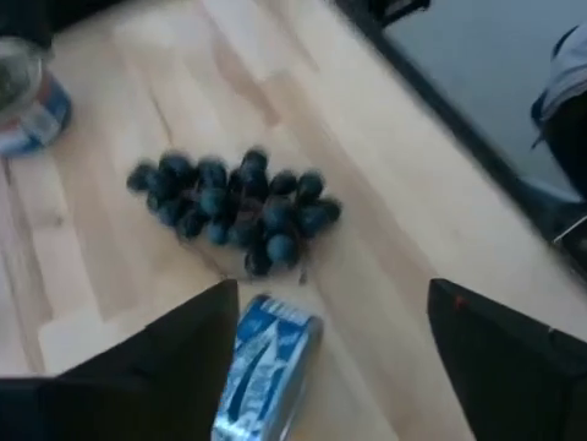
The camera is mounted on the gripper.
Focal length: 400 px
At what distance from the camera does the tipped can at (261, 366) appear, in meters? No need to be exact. 0.16 meters
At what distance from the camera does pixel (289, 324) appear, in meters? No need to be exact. 0.18 meters
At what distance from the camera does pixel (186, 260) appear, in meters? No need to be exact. 0.27 meters
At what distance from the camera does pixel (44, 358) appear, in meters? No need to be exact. 0.26 meters
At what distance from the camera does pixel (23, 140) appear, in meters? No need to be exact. 0.32 meters
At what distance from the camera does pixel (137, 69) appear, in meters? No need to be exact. 0.36 meters
